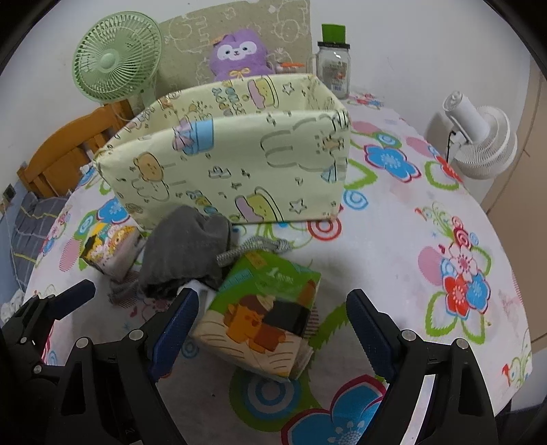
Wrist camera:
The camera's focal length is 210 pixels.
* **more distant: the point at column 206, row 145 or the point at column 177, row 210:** The point at column 177, row 210.
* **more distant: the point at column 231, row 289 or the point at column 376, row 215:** The point at column 376, row 215.
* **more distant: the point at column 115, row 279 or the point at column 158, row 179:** The point at column 115, row 279.
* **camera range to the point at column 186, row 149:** 11.7 cm.
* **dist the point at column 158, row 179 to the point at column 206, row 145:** 4.7 cm.
